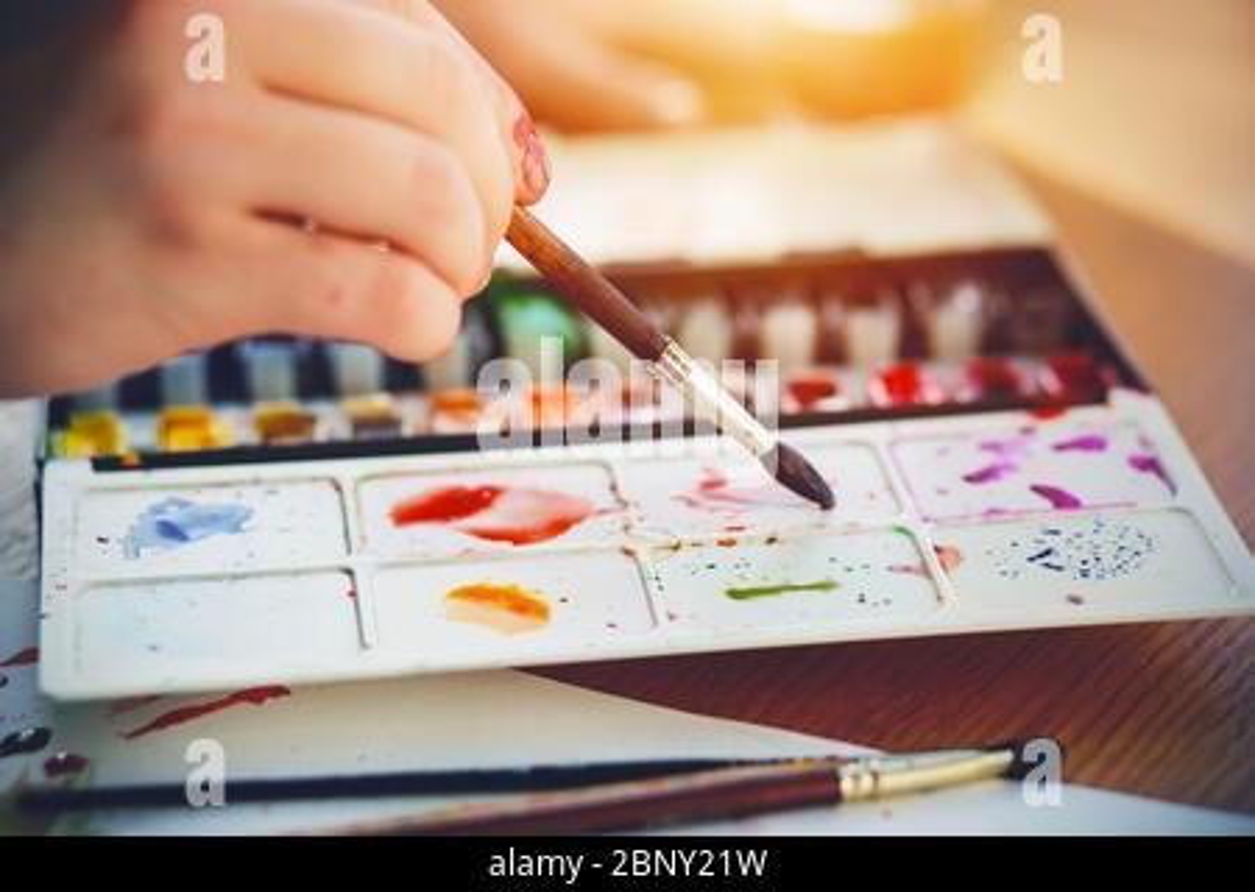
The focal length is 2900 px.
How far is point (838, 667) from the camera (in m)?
0.523
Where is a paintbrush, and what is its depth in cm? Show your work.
Position in the image: (709, 795)
Opposite edges: (336, 829), (1027, 762)
Size in pixels = √((1027 - 336)² + (829 - 762)²) = 694 px
True size ≈ 11.5 cm
Depth = focal length × true size / size in pixels = 2900 × 11.5 / 694 = 48.1 cm
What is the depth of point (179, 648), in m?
0.500
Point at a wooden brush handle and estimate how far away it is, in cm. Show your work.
Position in the image: (584, 285)
Opposite edges: (511, 218), (659, 355)
Size in pixels = √((659 - 511)² + (355 - 218)²) = 202 px
True size ≈ 3.6 cm
Depth = focal length × true size / size in pixels = 2900 × 3.6 / 202 = 51.7 cm
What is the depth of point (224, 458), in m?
0.555
